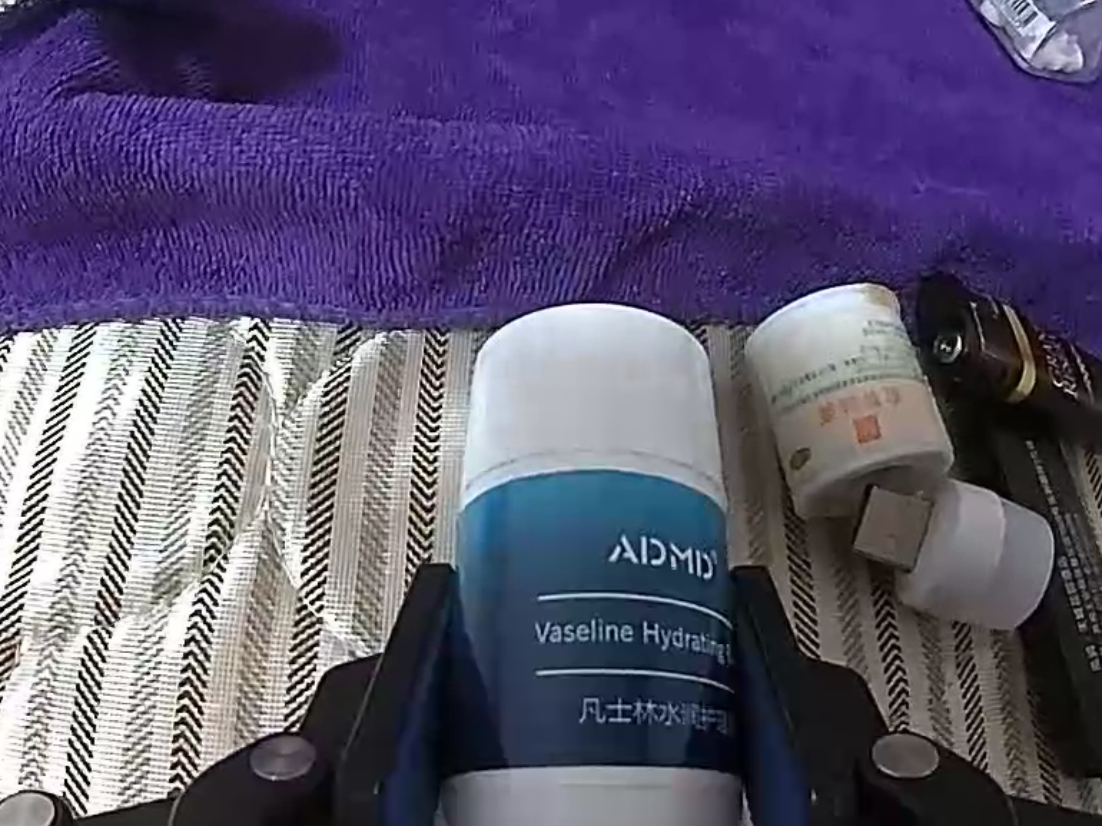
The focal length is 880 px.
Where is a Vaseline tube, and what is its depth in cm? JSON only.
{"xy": [593, 591], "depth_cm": 9.2}
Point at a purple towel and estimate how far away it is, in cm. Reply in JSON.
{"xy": [604, 90], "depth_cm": 18.9}
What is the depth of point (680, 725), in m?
0.085
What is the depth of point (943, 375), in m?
0.154
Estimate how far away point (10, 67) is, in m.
0.112
